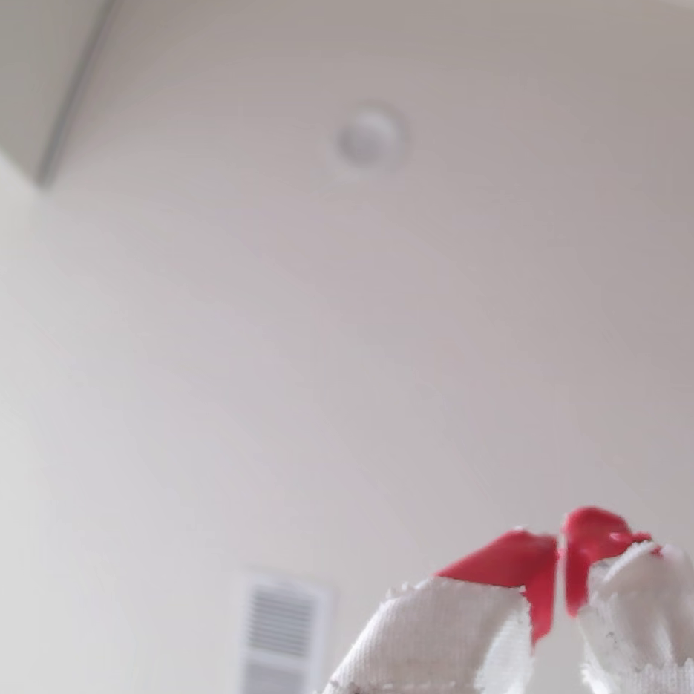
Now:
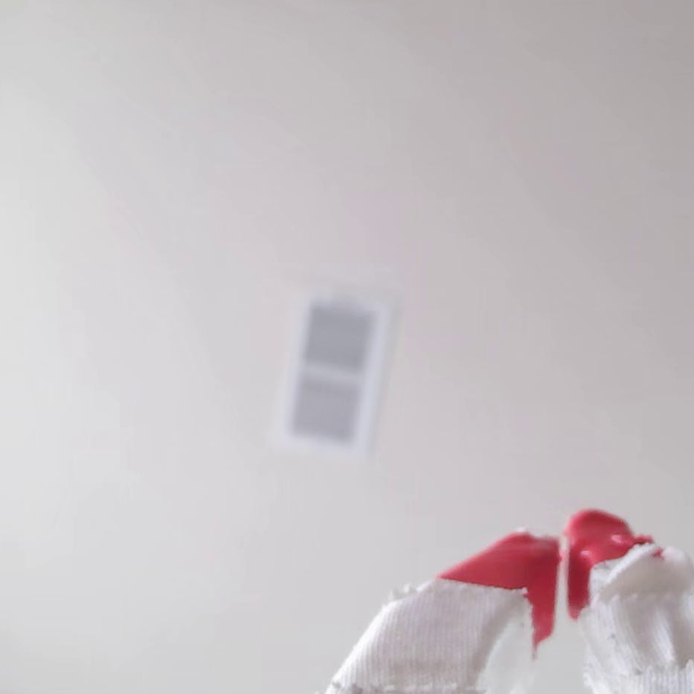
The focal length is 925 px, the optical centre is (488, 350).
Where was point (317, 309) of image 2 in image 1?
[270, 588]
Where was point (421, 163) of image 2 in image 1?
[364, 451]
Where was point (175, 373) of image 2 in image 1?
[138, 641]
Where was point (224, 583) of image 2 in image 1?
out of view
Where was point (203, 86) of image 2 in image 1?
[156, 371]
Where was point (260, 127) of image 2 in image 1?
[211, 414]
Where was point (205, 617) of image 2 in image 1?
out of view
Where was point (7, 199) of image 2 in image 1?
out of view
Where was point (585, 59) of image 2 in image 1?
[514, 345]
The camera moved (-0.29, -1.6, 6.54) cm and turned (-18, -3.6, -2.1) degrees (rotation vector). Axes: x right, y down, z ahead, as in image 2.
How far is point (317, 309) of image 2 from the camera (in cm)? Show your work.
Same point in image 1: (270, 588)
Lens distortion: too large to triangulate
Depth ≈ 114.5 cm
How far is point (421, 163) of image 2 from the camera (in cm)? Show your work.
Same point in image 1: (364, 451)
Lens distortion: small
Without the rotation = (364, 451) rotated by (18, 3.6, 2.1) degrees = (423, 154)
Parallax in y = 154 − 163 = -9 px, too small to triangulate
Depth ≈ 112.8 cm
